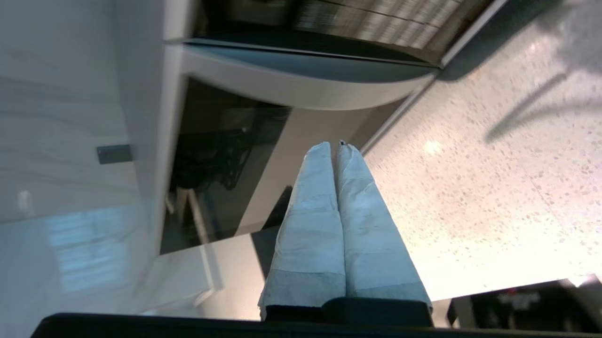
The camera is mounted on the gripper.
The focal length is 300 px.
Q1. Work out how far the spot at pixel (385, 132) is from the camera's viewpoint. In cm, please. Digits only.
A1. 39.3

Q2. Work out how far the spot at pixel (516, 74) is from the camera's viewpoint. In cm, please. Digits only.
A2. 26.2

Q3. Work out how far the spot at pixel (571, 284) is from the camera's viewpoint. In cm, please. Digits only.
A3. 25.2

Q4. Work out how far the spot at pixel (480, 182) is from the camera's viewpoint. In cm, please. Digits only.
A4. 30.2

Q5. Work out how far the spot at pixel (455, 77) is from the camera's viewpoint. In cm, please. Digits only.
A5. 30.5

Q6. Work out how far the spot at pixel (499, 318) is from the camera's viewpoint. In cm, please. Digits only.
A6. 30.7

